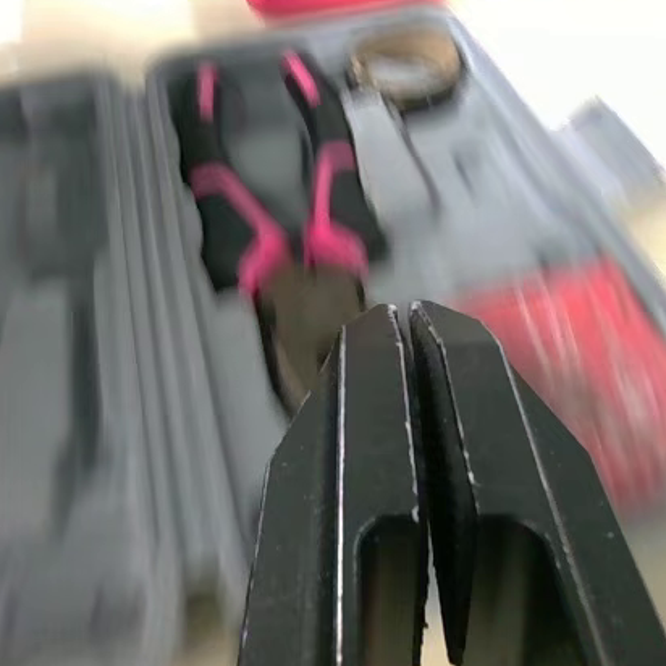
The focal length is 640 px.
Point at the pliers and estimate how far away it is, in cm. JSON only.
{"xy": [304, 298], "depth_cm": 16.2}
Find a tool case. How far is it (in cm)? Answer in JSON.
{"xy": [68, 492], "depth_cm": 13.9}
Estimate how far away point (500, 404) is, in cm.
6.7
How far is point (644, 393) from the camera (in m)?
0.14
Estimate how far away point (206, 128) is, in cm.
20.2
